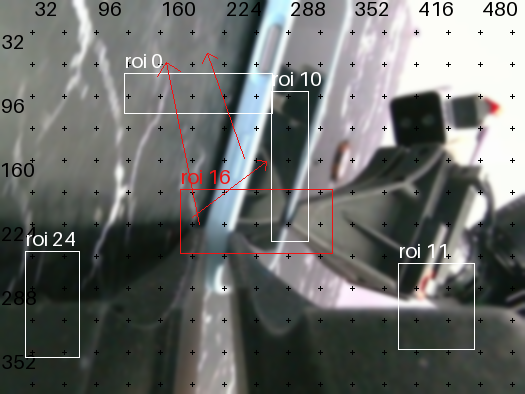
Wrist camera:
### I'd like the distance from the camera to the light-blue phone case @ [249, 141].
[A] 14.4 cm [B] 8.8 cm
A

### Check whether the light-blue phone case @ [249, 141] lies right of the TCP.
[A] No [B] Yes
B

